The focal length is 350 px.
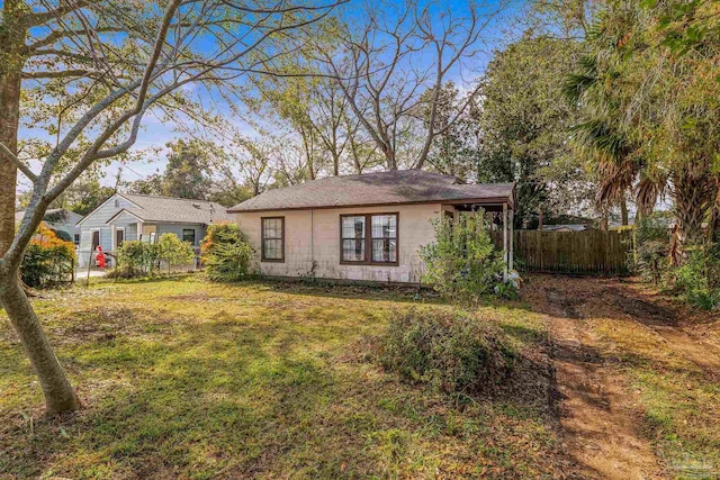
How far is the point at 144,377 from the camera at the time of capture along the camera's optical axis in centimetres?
419

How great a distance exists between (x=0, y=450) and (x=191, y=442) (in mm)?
1448

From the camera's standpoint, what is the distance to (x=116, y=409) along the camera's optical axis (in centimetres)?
342

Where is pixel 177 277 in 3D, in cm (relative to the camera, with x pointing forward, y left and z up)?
(1365, 705, -143)

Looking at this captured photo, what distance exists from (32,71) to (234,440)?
9396 mm

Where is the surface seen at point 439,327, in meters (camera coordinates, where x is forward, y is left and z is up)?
(4.26, -0.95, -1.06)

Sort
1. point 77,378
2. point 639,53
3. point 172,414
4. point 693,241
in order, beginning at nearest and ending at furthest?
point 172,414 → point 77,378 → point 639,53 → point 693,241

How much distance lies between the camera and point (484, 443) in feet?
9.42

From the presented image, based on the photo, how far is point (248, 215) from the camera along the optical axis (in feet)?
41.8

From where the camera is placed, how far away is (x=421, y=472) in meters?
2.53

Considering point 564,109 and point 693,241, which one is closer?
point 693,241

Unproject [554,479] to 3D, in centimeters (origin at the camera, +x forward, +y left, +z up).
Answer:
(247, -135, -167)

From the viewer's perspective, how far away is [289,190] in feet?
43.7

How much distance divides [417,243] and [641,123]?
5.54 metres

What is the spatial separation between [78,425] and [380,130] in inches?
704

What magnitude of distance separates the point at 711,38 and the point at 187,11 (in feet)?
21.7

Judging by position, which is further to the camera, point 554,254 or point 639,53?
point 554,254

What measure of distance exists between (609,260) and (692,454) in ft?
40.8

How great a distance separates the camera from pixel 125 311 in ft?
24.7

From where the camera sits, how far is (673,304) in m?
7.97

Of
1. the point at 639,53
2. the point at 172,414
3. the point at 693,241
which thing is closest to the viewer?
the point at 172,414

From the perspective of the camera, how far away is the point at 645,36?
3.86 meters

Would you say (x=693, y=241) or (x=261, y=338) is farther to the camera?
(x=693, y=241)
